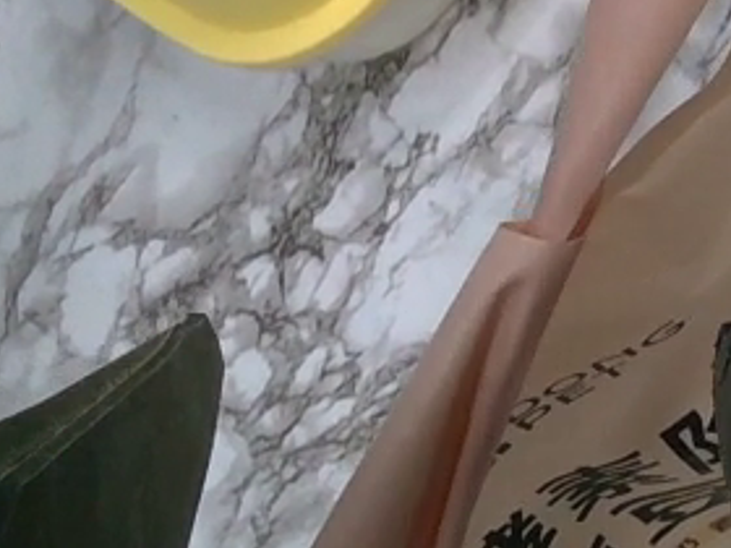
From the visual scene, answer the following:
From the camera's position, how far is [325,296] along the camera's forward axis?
0.460 meters

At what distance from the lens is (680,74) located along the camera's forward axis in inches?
15.39

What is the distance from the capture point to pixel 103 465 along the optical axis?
0.115 meters

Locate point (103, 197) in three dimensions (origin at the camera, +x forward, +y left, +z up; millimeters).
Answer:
(527, 128, 39)

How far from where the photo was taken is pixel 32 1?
1.853 feet

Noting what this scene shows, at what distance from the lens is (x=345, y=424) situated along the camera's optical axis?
0.449 metres

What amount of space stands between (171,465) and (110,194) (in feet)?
1.337

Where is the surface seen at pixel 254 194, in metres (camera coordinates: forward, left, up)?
(0.483, 0.050, 0.037)

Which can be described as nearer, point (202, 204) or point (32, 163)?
point (202, 204)

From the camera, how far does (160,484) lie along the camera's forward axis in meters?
0.132

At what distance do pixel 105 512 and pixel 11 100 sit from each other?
0.491m

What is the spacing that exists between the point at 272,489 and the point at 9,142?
9.47 inches

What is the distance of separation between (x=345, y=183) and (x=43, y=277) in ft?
0.580

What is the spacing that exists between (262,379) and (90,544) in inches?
14.19

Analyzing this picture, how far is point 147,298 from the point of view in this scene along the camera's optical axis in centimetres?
50.7

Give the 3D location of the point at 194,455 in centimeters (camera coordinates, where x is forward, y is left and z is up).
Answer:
(14.5, 2.3, -2.4)

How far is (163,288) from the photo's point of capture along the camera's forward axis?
503 mm

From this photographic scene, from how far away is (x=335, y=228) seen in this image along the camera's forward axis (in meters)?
0.460

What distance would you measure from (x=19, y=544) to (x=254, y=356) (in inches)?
14.91
